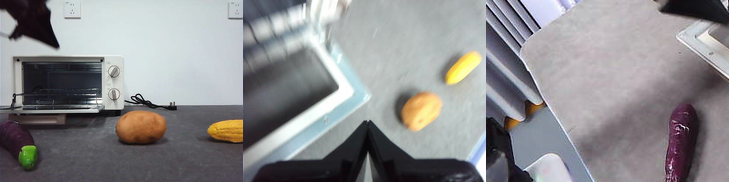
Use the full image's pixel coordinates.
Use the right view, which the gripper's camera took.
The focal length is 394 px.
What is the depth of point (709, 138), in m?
0.593
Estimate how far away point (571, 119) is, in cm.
71.5
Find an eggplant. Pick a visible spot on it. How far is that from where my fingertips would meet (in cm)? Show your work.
Where the fingertips would meet: at (651, 181), depth ≈ 12.3 cm
Eggplant: at (678, 156), depth ≈ 55.7 cm
Ahead = object depth − fingertip depth = 55.7 − 12.3 = 43.4 cm
Right of the fingertips ≈ 4.2 cm
Down from the fingertips ≈ 6.9 cm
Distance = √(ahead² + right² + down²) = √(43.4² + 4.2² + 6.9²) = 44.1 cm
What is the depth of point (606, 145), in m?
0.651
